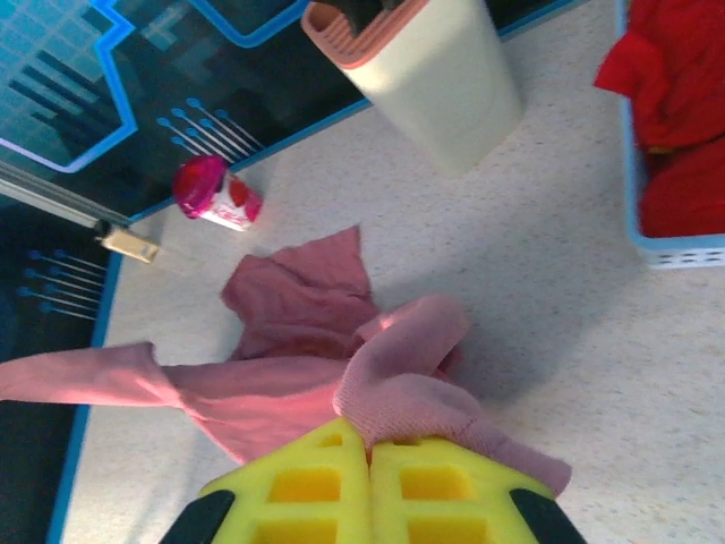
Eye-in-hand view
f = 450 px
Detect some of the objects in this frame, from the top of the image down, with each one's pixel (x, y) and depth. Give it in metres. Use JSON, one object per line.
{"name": "red cloth", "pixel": [670, 60], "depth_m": 0.327}
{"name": "white plastic container", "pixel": [438, 70], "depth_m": 0.382}
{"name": "pink snack cup", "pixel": [204, 187], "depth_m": 0.604}
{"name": "red cloth", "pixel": [685, 195], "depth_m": 0.319}
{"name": "light blue plastic basket", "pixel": [696, 251], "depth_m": 0.315}

